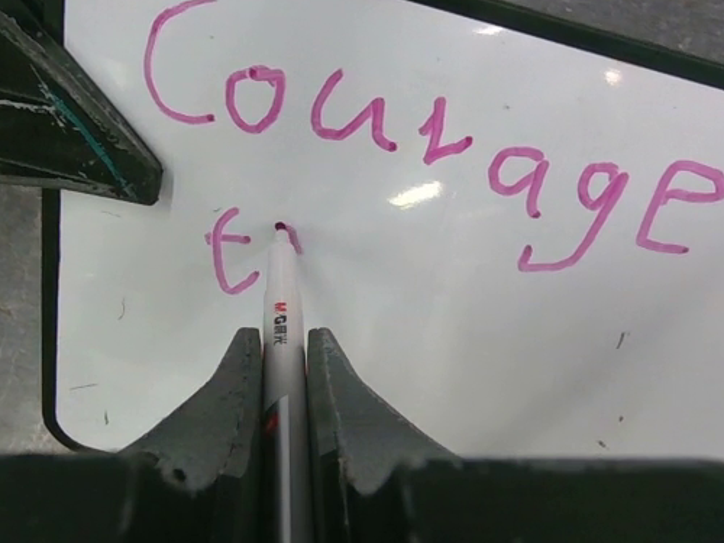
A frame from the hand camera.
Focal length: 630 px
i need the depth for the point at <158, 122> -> 17.4 cm, roughly.
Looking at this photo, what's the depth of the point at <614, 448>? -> I'd estimate 23.6 cm.
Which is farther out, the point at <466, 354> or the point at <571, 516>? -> My answer is the point at <466, 354>.
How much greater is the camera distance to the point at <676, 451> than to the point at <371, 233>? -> 4.4 cm.
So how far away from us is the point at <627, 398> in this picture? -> Around 22.3 cm.
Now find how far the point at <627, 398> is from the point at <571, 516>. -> Roughly 20.8 cm.
